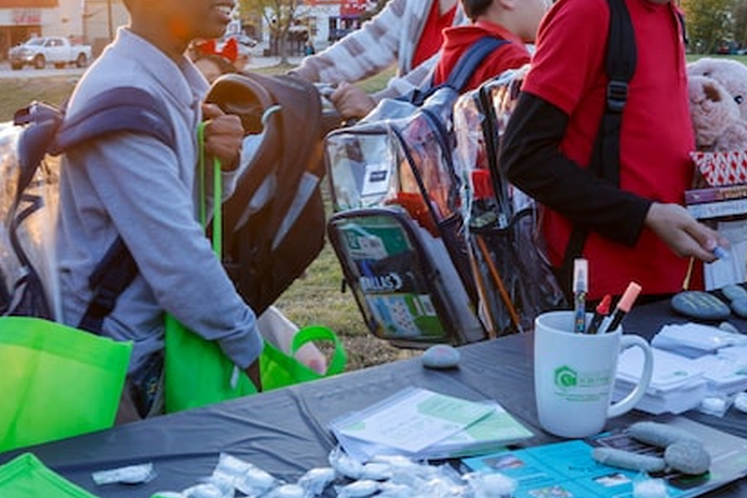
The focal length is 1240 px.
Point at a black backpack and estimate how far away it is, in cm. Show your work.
Position in the image: (406, 217)
Edge pixels: (406, 348), (413, 93)
Size in the image = sqrt((413 - 406)^2 + (348 - 93)^2) = 255 px
Real size ≈ 40.6 cm
Distance = focal length * real size / size in the image = 1240 * 40.6 / 255 = 197.4 cm
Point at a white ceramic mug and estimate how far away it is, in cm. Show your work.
Position in the image: (580, 375)
Edge pixels: (564, 311), (595, 433)
Size in the image = sqrt((595 - 564)^2 + (433 - 311)^2) = 126 px
Real size ≈ 11.2 cm
Distance = focal length * real size / size in the image = 1240 * 11.2 / 126 = 110.2 cm
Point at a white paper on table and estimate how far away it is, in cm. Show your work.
Position in the image: (411, 420)
Edge pixels: (333, 429), (495, 408)
Size in the image = sqrt((495 - 333)^2 + (429 - 408)^2) = 163 px
Real size ≈ 15.0 cm
Distance = focal length * real size / size in the image = 1240 * 15.0 / 163 = 114.1 cm
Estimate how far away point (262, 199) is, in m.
1.738
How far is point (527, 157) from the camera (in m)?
1.641
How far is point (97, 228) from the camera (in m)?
1.564
